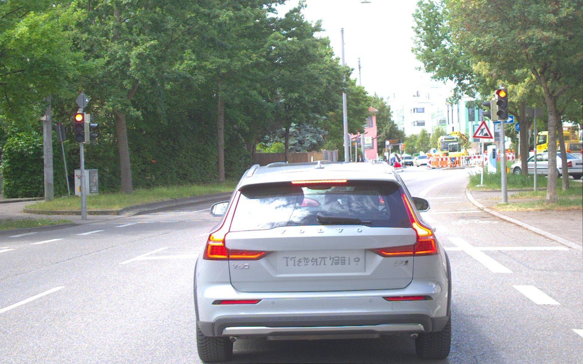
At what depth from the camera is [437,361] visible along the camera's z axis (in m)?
7.39

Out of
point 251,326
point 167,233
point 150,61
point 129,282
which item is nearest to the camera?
point 251,326

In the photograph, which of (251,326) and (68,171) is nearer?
(251,326)

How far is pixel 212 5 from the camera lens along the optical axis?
37.3 metres

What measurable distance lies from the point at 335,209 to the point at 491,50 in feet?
54.9

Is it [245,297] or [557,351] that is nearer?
[245,297]

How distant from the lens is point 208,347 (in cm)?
748

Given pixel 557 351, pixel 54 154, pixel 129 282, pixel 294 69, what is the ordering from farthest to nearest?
1. pixel 294 69
2. pixel 54 154
3. pixel 129 282
4. pixel 557 351

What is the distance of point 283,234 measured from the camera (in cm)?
690

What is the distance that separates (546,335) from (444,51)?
32042 millimetres

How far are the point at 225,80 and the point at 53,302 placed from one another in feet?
130

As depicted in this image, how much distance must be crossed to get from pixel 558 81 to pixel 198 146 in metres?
31.4

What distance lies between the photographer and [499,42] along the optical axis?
80.0 ft

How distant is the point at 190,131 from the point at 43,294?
42.4 meters

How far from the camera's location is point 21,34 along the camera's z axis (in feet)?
81.5

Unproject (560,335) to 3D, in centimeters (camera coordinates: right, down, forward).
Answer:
(232, 134, 888)

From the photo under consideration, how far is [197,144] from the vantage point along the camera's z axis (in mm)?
56396

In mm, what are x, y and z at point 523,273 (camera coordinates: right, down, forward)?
(3051, 1233, 13539)

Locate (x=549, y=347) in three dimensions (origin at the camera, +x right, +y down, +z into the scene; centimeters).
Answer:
(207, 134, 831)

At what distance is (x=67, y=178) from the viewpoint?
45.5m

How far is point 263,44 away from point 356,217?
4094cm

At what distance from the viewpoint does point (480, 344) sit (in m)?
8.47

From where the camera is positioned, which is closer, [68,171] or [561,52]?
[561,52]
